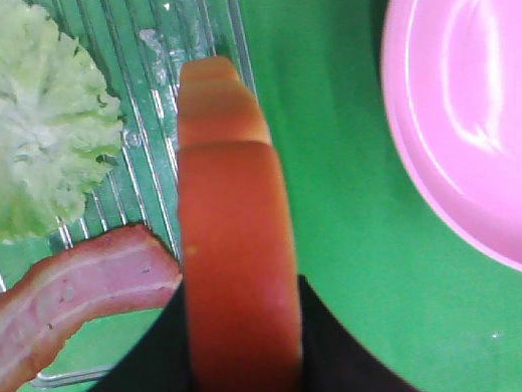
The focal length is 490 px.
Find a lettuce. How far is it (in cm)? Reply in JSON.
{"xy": [23, 126], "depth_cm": 24.2}
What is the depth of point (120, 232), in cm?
26.2
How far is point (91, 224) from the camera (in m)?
0.265
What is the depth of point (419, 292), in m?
0.271
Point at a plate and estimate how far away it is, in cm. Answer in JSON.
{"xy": [474, 46], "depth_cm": 22.8}
